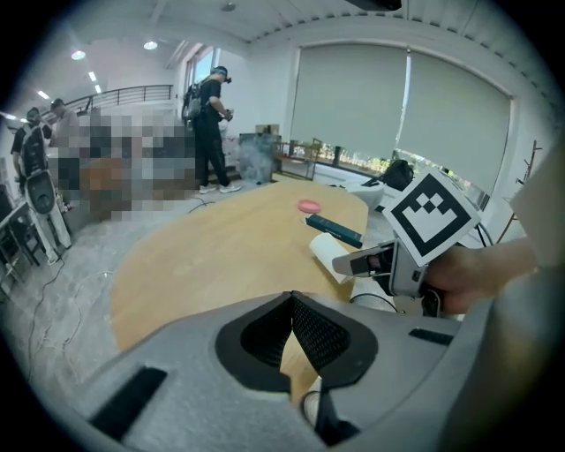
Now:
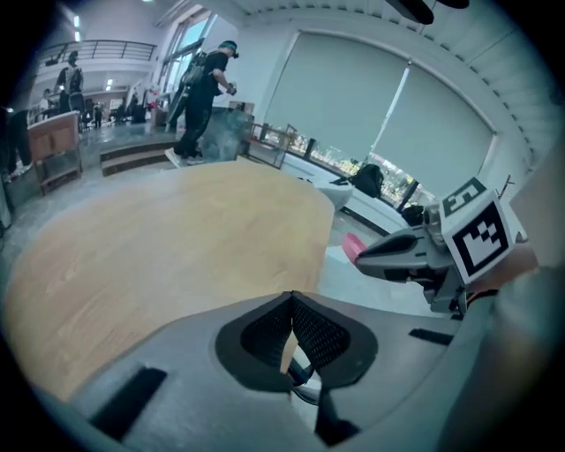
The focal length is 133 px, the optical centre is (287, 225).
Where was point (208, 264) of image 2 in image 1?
[296, 245]
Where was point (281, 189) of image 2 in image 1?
[323, 198]
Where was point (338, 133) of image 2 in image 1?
[361, 136]
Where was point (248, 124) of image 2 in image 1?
[277, 144]
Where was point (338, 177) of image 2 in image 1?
[369, 177]
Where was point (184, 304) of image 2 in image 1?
[290, 264]
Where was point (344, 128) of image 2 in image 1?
[365, 130]
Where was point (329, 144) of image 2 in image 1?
[353, 148]
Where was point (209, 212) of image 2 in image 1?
[284, 218]
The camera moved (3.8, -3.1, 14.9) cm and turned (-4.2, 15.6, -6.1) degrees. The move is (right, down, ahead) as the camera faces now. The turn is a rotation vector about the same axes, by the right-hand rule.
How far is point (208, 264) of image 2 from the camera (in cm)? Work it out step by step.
Same point in image 1: (296, 245)
Lens distortion: too large to triangulate
Estimated depth ≈ 16.3 cm
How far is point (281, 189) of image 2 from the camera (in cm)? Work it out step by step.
Same point in image 1: (323, 198)
Lens distortion: small
Without the rotation = (323, 198) rotated by (4.2, -15.6, 6.1) degrees = (289, 191)
Parallax in x = 289 - 281 = 8 px, too small to triangulate
Estimated depth ≈ 46.1 cm
